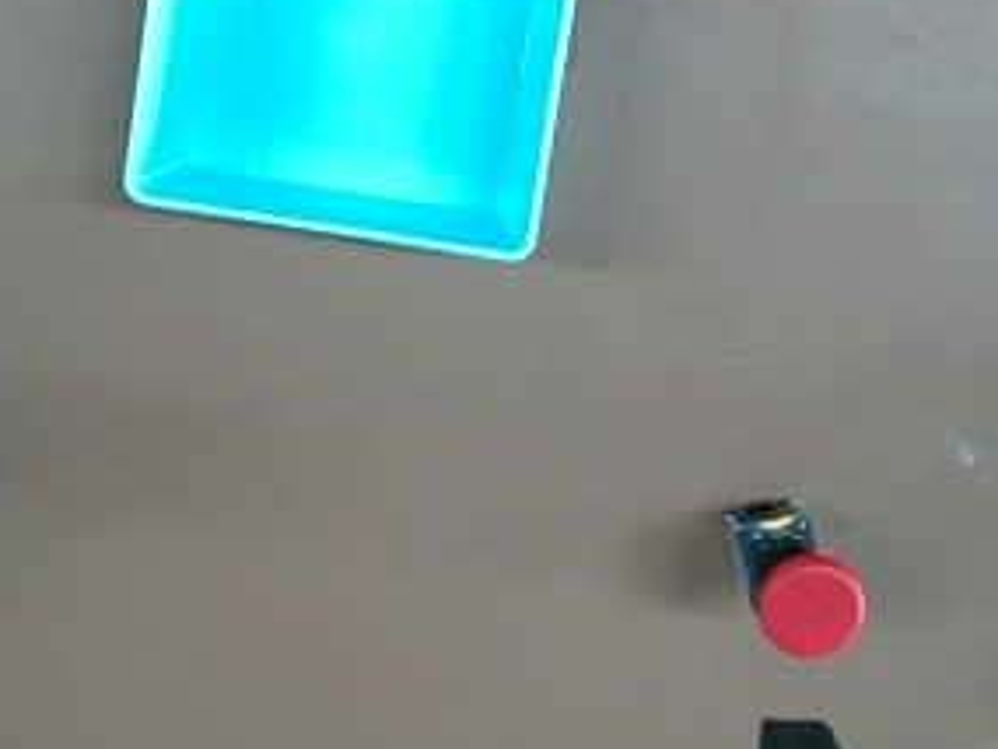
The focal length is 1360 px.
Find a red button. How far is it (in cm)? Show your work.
Location: (810, 607)
Opposite edges: (758, 605), (866, 605)
Size in the image = 866 - 758 = 108 px
Actual size ~ 3.9 cm
Depth = focal length * actual size / size in the image = 1360 * 3.9 / 108 = 49.1 cm
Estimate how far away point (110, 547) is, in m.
0.552
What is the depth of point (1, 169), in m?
0.535
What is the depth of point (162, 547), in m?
0.552
